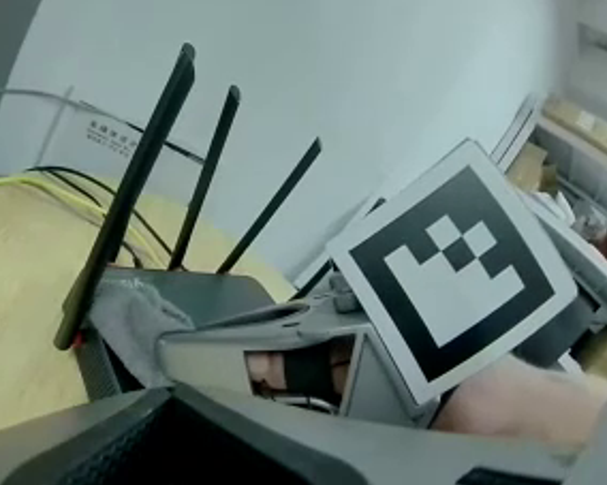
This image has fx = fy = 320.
> Estimate the camera's range to point column 477, row 221. (in cm) Return JSON.
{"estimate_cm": 10.9}
> how far apart point column 206, row 80 and point column 426, row 385
(in cm) Return JSON.
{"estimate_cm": 54.3}
> How far apart, point to point, are point column 475, row 152 and the antennas at pixel column 129, row 195 in cm? Return JSON.
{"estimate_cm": 15.2}
> For this image, determine the depth of point column 434, row 169. (in cm) Return JSON.
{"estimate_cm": 11.3}
